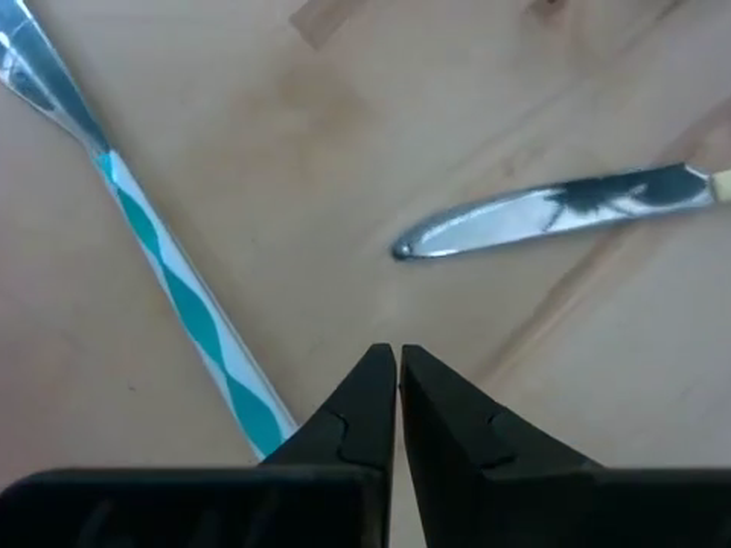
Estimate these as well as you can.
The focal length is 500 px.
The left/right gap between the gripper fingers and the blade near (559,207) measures 6 cm right.
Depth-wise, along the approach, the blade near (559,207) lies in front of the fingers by 6 cm.
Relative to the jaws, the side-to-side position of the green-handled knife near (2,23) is 10 cm left.
